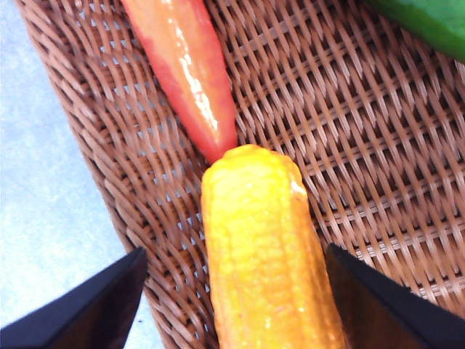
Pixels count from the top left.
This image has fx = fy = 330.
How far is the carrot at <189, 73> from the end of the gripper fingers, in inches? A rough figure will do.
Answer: 3 inches.
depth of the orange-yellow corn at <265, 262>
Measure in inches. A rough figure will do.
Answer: 4 inches.
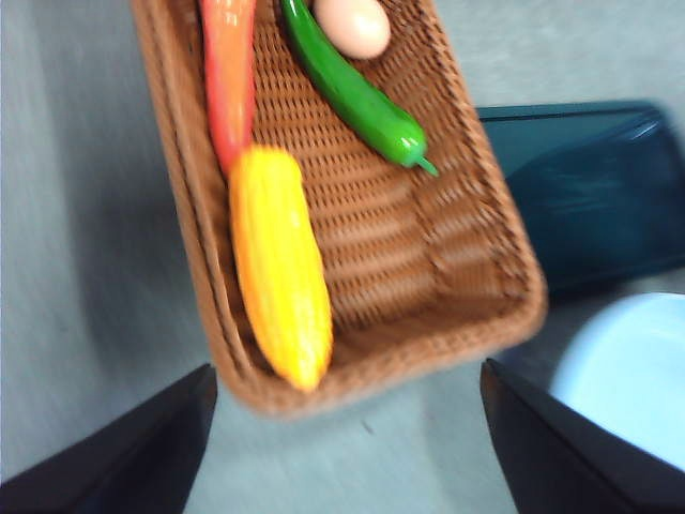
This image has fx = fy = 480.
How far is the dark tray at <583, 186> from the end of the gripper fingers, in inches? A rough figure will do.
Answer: 14 inches.
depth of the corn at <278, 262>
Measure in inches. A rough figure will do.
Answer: 10 inches.
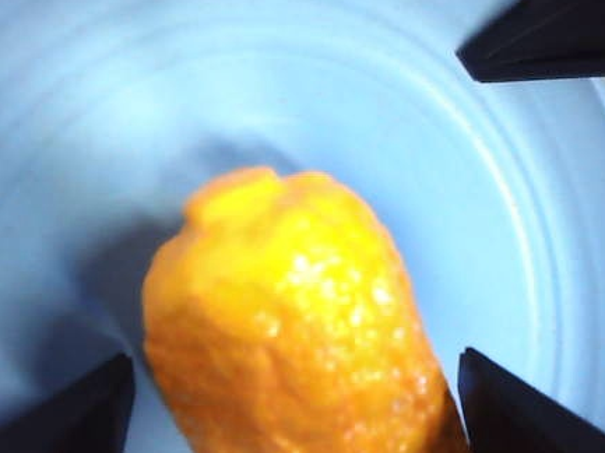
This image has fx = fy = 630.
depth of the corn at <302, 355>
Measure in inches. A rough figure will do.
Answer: 4 inches.
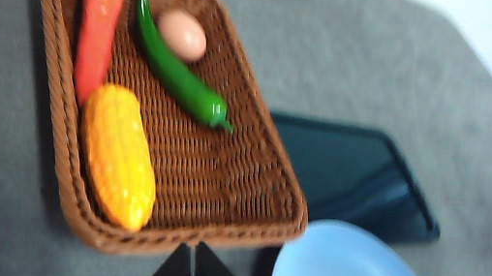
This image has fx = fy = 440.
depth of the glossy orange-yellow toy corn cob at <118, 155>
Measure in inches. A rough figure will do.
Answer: 11 inches.
